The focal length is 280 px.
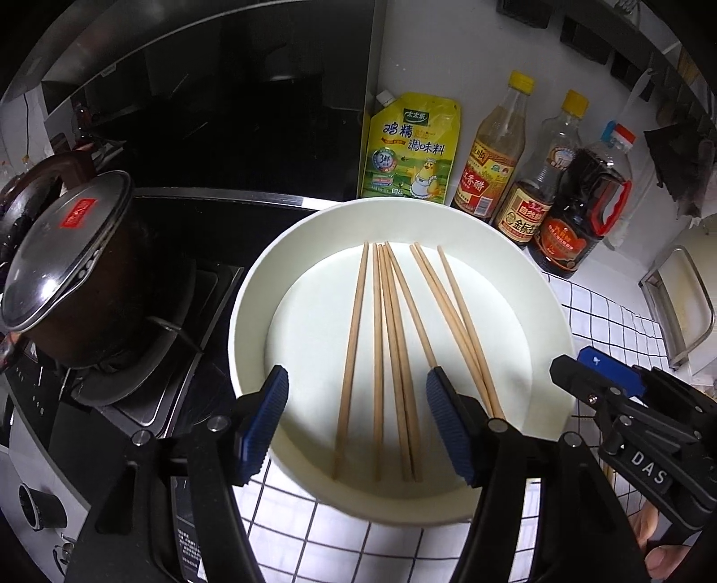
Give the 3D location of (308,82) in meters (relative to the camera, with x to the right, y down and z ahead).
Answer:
(-0.055, -0.247, 0.234)

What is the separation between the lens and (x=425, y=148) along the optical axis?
331 mm

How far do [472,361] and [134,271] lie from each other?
310mm

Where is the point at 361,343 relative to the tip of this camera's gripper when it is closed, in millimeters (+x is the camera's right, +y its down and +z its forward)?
(4, 2, 109)

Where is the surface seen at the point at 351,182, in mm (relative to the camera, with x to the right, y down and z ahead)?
(-9, -159, 344)

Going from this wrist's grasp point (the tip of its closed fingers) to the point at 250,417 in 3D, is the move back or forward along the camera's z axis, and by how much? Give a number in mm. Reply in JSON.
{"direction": "back", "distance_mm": 55}

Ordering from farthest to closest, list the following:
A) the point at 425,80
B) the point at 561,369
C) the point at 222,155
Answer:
the point at 222,155, the point at 425,80, the point at 561,369

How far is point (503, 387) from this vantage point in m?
0.22

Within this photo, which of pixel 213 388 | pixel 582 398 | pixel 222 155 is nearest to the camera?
pixel 582 398

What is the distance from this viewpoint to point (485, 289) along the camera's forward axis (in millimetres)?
286

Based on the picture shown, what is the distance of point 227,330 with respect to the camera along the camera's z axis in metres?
0.26

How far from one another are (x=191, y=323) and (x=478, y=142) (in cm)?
39.5

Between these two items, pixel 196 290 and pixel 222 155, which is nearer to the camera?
pixel 196 290

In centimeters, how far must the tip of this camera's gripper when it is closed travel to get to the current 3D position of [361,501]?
9.8

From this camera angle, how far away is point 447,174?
0.35 meters

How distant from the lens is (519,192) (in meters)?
0.30

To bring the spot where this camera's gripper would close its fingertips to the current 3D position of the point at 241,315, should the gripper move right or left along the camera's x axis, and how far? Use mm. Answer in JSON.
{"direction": "left", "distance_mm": 85}

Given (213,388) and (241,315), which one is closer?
(241,315)

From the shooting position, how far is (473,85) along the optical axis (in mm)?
254

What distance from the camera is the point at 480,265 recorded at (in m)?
0.29

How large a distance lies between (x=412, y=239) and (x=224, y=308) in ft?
0.74

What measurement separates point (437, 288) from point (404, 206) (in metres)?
0.09

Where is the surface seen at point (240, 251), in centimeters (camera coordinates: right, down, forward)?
(-15.0, -6.4, 32.6)

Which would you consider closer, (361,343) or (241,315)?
(241,315)

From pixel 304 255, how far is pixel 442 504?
24.7 centimetres

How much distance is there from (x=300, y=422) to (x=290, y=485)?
5.8 cm

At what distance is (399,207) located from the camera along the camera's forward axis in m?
0.28
